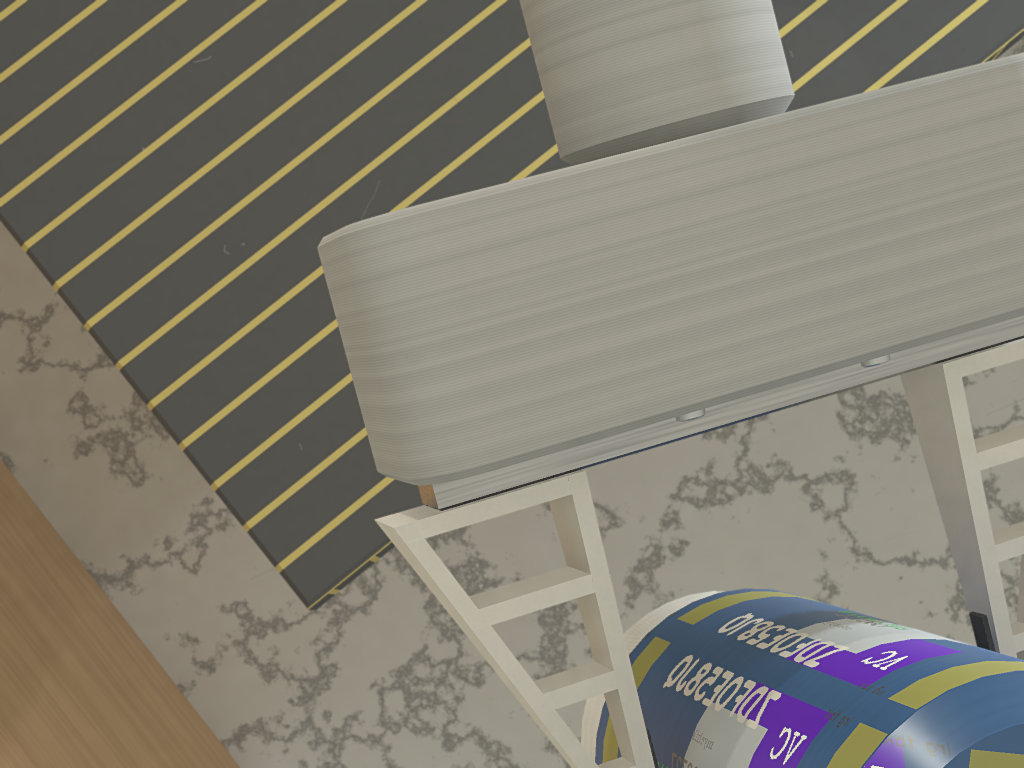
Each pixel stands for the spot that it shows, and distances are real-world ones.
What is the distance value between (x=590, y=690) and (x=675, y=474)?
111.4 cm

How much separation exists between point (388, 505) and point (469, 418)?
0.34 metres

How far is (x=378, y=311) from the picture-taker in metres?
0.28

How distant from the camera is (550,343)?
27.6 cm

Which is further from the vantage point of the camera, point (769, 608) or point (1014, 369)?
point (1014, 369)

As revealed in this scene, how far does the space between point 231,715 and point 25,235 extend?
822 millimetres

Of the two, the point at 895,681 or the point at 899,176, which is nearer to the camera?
the point at 895,681

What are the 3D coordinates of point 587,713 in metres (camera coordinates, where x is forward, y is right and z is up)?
(0.367, 0.016, -0.068)

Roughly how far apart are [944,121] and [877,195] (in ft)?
0.06

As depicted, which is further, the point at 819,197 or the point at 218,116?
the point at 218,116

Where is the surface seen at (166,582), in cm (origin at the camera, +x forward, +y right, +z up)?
(139.7, -27.1, -15.6)

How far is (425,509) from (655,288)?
5.5 centimetres

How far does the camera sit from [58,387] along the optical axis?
4.649 ft

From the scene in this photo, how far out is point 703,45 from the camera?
0.29 metres

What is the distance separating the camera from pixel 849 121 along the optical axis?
0.29 m

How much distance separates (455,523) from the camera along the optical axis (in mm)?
289

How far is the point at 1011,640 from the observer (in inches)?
12.58

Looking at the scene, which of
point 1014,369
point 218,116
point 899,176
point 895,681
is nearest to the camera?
point 895,681

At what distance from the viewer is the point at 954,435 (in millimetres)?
314

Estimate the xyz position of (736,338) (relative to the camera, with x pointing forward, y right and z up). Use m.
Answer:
(0.284, 0.036, 0.007)

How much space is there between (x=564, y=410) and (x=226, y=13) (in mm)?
397

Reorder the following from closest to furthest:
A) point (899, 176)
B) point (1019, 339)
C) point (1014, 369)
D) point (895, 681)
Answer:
point (895, 681)
point (899, 176)
point (1019, 339)
point (1014, 369)

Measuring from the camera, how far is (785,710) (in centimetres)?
28.3
